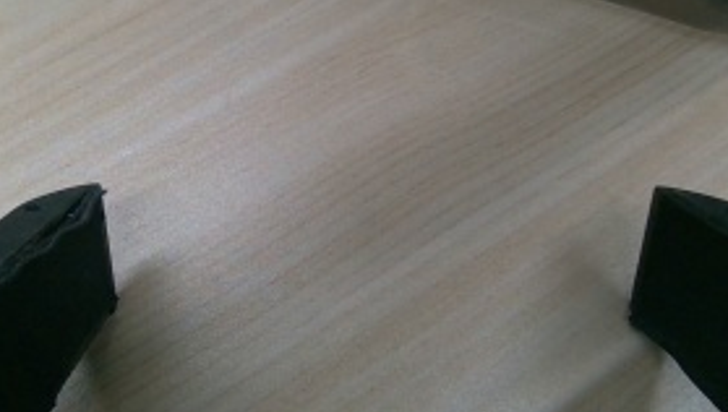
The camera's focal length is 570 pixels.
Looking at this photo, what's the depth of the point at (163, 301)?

Around 10.2 centimeters.

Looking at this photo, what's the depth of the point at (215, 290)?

Around 10.3 centimeters.

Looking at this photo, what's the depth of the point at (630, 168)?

Around 11.9 centimeters.

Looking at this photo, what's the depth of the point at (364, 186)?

Around 11.3 centimeters.

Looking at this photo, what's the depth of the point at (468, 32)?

Around 13.0 centimeters.

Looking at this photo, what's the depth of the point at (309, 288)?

Around 10.5 centimeters.

